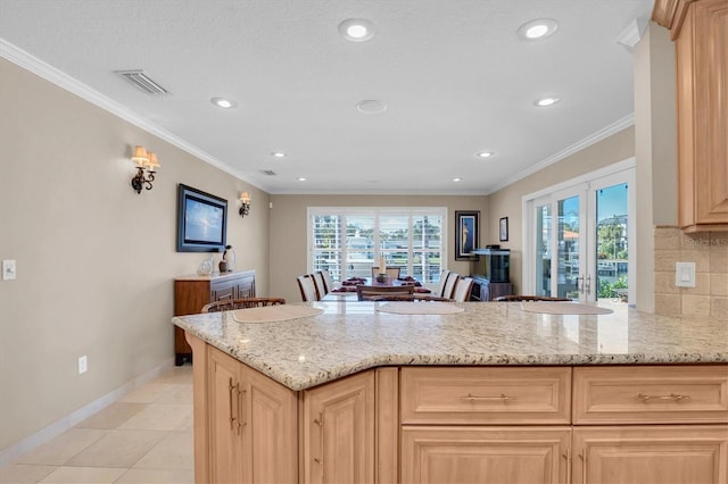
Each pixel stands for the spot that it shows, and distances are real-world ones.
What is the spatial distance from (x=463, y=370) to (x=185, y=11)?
196cm

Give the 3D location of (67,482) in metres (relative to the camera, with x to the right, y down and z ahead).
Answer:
(-1.55, 1.26, 1.86)

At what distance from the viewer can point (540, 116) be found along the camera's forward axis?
9.80 ft

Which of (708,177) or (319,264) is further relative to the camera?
(319,264)

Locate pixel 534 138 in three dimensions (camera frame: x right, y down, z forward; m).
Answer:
(1.71, -1.05, 3.58)

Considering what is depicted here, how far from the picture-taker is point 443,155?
13.9 feet

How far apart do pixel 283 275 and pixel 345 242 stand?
4.38 ft

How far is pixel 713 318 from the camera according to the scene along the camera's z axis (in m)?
1.59

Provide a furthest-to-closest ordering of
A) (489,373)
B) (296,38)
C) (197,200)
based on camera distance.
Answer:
(197,200), (296,38), (489,373)

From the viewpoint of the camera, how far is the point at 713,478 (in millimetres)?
1135

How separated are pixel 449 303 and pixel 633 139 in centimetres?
235

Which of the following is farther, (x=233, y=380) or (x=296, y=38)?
(x=296, y=38)

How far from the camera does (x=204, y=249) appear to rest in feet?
13.8

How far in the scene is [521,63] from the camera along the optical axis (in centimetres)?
212

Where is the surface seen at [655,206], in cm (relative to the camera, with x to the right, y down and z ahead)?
(135, -17, 165)

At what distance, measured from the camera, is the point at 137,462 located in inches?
79.8

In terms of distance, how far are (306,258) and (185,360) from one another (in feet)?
10.7

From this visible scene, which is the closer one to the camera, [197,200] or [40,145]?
[40,145]

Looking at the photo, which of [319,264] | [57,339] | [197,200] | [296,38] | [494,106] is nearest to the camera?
[296,38]

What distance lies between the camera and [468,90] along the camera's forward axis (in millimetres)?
2486

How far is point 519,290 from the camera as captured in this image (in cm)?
540

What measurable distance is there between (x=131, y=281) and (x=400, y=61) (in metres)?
2.75

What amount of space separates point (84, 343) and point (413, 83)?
2.94 m
